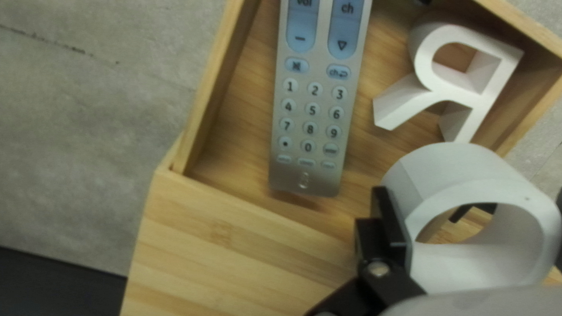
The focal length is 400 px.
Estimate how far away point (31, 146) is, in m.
0.431
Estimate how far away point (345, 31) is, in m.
0.222
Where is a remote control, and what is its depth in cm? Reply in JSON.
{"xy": [322, 24], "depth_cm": 22.0}
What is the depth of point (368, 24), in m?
0.243
